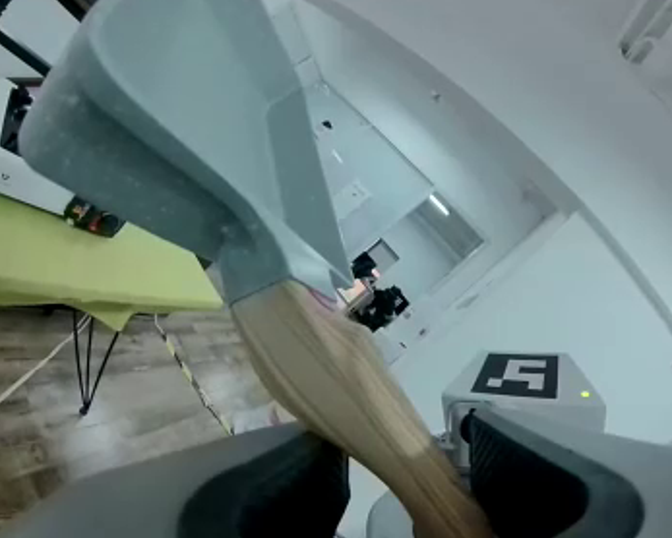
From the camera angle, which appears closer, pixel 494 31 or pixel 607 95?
pixel 607 95

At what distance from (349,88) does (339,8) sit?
7.038ft

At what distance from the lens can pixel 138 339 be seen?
144.6cm

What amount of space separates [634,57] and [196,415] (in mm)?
3509

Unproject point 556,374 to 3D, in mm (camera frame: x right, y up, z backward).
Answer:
(129, -65, -136)

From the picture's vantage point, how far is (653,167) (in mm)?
1046

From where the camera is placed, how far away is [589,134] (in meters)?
1.19

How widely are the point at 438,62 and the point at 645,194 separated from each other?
147.4cm

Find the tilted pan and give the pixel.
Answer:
[177,95]

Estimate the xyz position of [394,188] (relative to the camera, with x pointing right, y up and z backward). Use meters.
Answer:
(0.712, 1.028, -3.582)

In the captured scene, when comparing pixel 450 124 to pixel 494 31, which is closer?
pixel 494 31

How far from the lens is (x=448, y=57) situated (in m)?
1.48

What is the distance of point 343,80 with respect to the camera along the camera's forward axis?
152.98 inches

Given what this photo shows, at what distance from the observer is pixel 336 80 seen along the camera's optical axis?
3950 mm

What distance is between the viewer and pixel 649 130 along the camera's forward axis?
106.8 centimetres

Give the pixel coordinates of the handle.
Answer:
[361,405]

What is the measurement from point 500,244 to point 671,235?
6.876 ft

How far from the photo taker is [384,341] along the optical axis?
248.8 cm

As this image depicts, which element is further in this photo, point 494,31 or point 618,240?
point 494,31
